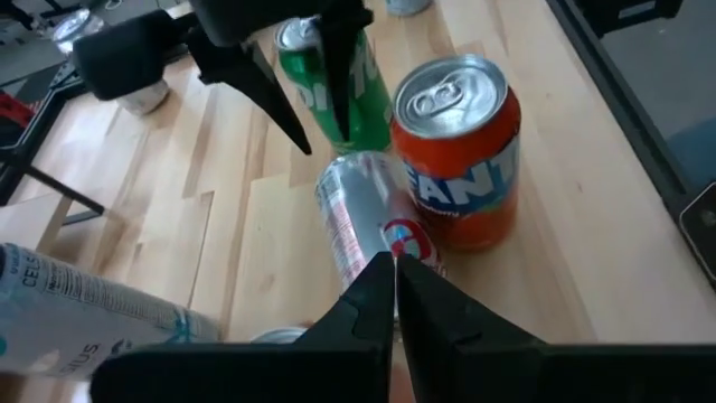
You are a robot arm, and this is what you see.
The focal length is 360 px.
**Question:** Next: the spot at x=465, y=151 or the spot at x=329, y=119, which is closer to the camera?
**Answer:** the spot at x=465, y=151

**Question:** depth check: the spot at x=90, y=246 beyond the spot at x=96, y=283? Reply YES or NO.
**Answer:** YES

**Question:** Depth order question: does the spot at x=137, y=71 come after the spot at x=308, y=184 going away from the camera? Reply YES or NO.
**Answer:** NO

